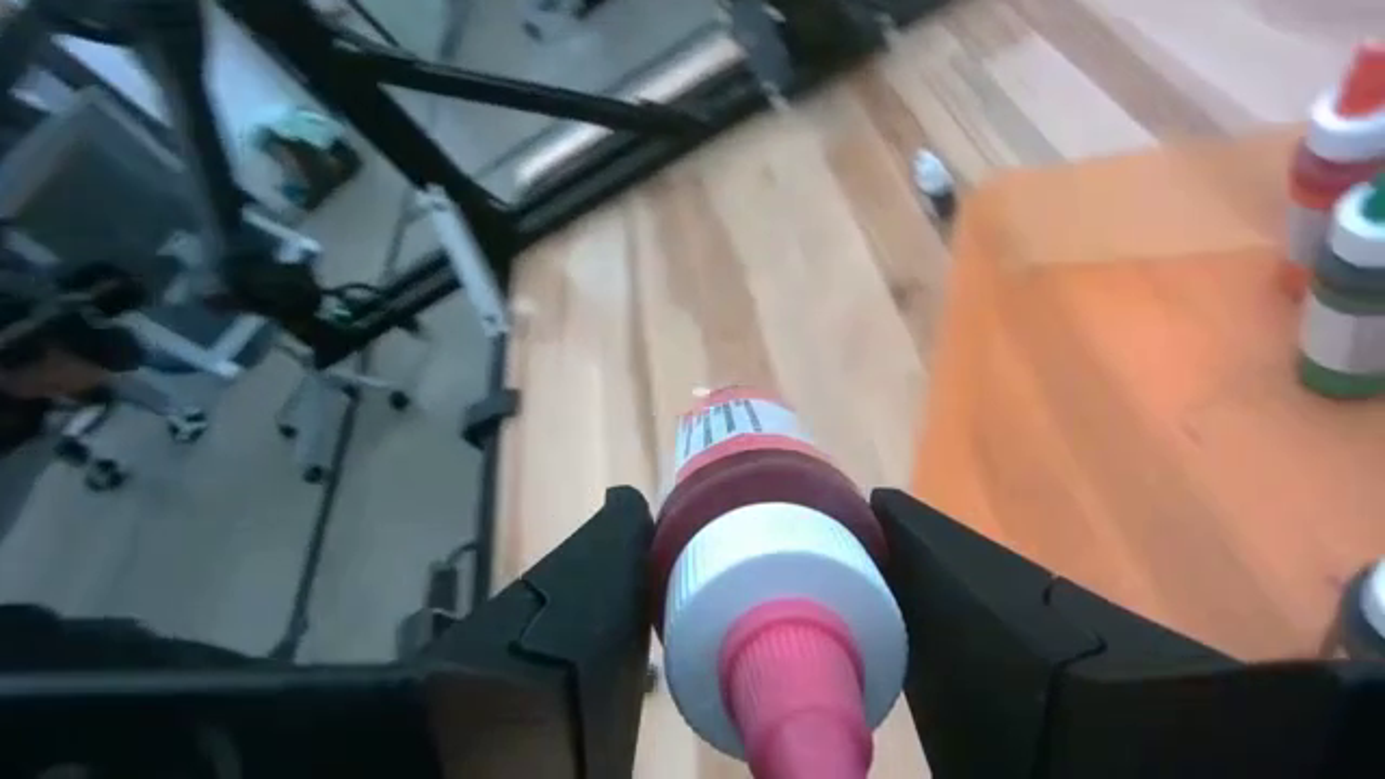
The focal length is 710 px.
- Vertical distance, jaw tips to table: 25.0 cm
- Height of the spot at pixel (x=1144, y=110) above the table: 0.0 cm
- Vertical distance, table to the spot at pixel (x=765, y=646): 27.5 cm
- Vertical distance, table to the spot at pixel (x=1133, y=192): 4.7 cm
